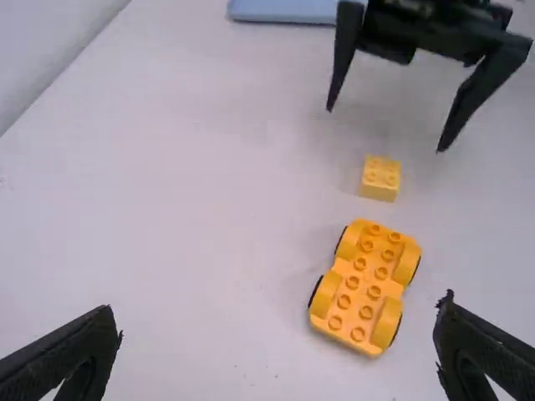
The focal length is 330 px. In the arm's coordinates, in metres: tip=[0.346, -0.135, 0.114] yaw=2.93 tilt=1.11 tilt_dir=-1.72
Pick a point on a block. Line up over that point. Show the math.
Block: pixel (381, 179)
Spot straight below the gripper: (301, 392)
Error right in the image ≈ 0.079 m
Error up in the image ≈ 0.160 m
Image right, in the arm's axes = (cos(yaw), sin(yaw)) = (cos(2.93), sin(2.93)) = (-0.978, 0.210)
Image up, in the arm's axes = (-sin(yaw), cos(yaw)) = (-0.210, -0.978)
Move = error right × image right + error up × image up = 0.079 × (-0.978, 0.210) + 0.160 × (-0.210, -0.978) = (-0.111, -0.140) m
Target = tip + move = (0.346, -0.135) + (-0.111, -0.140) = (0.235, -0.275) m
Length of the move = √((-0.111)² + (-0.140)²) = 0.179 m
Lined up before the move (within 0.02 m)? 0.179 ≥ 0.02, so no
